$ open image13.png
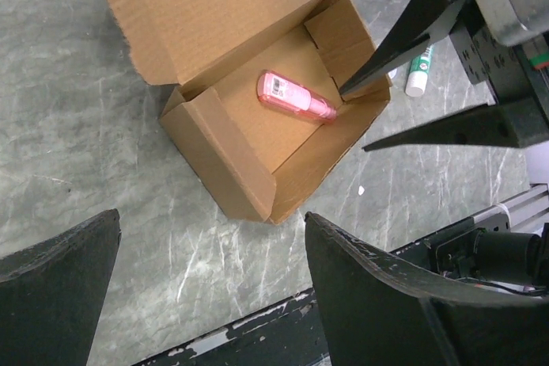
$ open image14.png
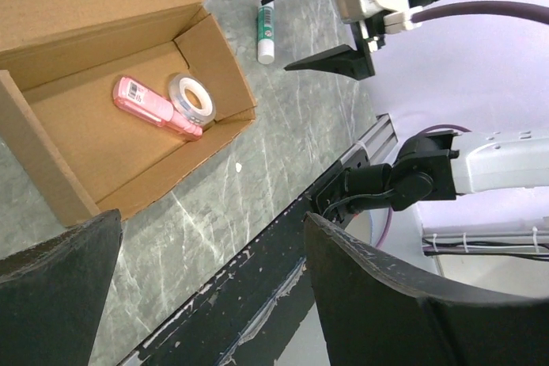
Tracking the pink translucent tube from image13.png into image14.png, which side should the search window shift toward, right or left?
left

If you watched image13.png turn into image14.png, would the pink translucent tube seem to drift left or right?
left

